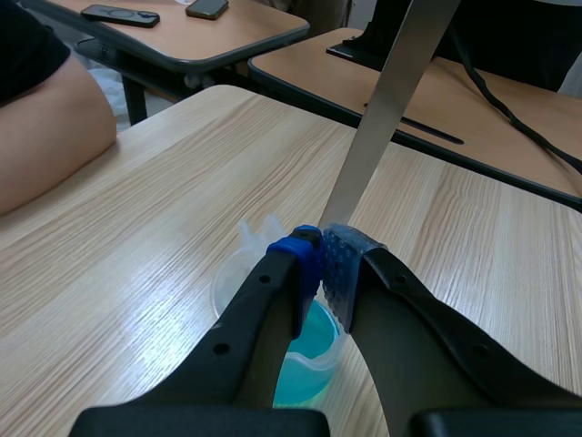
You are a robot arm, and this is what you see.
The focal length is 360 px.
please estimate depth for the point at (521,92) About 775 mm
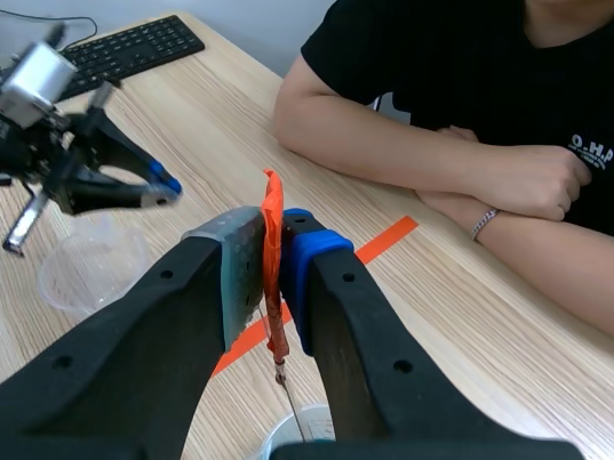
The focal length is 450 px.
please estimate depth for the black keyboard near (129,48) About 753 mm
